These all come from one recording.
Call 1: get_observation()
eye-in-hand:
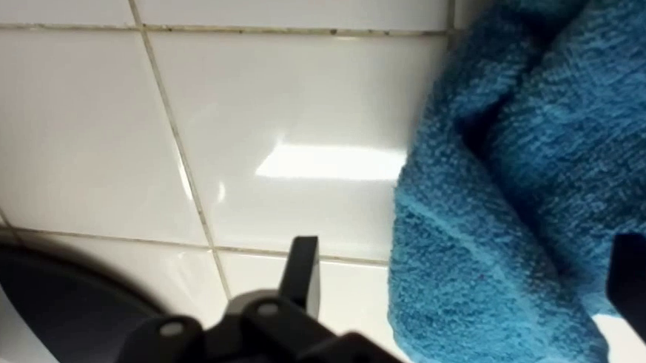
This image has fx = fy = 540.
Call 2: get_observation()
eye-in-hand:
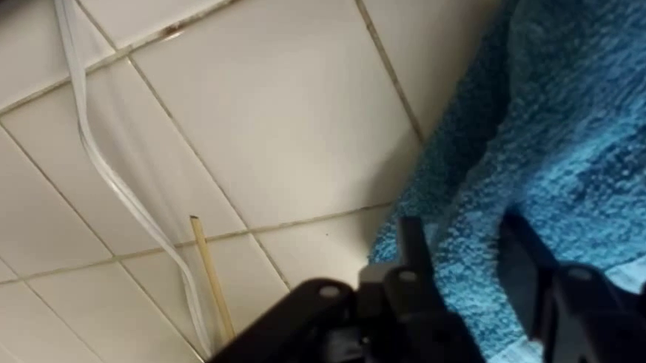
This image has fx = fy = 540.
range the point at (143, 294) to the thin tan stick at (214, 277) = 75 millimetres
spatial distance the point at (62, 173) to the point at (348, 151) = 183 millimetres
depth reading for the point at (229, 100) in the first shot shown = 214 millimetres
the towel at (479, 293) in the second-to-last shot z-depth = 185 millimetres
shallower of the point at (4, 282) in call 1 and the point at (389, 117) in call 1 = The point at (389, 117) in call 1
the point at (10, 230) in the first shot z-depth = 301 millimetres
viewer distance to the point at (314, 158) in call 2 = 245 millimetres
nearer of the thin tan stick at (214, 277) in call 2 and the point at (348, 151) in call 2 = The point at (348, 151) in call 2
